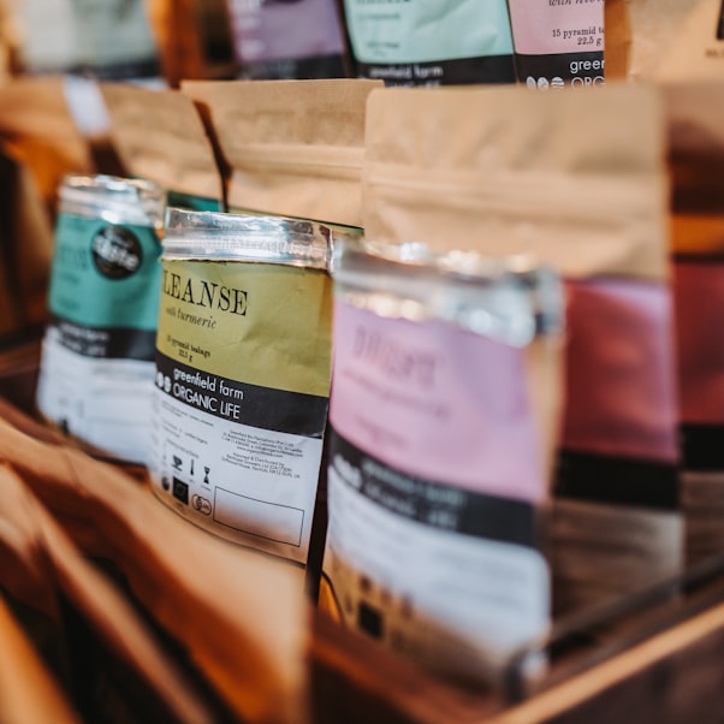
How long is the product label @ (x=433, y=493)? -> 12.0 cm
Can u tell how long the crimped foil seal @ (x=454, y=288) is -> 7.5 cm
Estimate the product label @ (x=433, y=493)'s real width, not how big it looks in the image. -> 7.3 cm
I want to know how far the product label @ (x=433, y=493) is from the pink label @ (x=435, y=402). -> 3.1 cm
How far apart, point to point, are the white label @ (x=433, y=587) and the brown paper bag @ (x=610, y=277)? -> 11.9 cm
